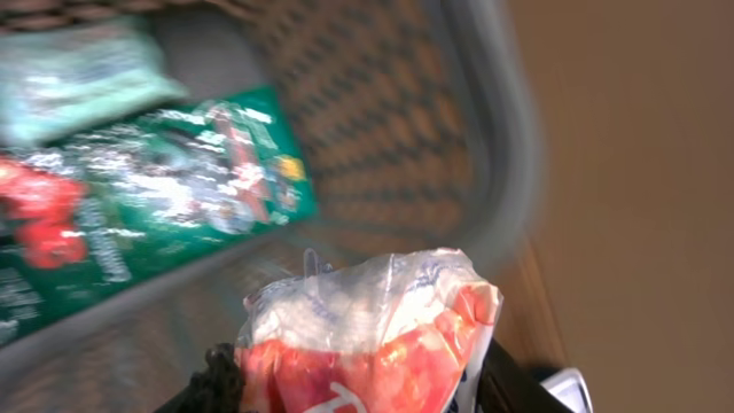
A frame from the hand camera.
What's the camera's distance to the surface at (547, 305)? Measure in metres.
0.643 meters, roughly.
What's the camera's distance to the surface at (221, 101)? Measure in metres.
0.343 meters, roughly.
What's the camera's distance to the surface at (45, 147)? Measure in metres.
0.281 meters, roughly.
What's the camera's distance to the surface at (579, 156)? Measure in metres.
0.523 meters, roughly.
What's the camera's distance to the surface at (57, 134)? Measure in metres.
0.280 meters, roughly.
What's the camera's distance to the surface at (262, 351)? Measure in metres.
0.072 meters, roughly.
